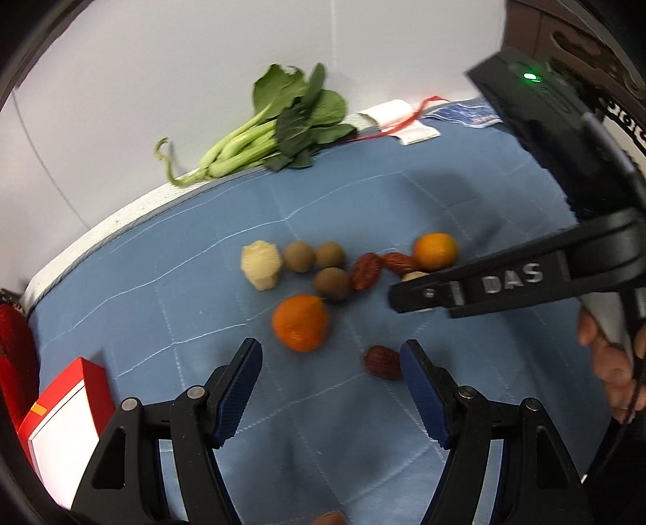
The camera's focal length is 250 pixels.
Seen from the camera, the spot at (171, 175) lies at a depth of eight inches.
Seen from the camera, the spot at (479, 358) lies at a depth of five inches.
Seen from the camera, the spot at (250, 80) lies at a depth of eight inches.
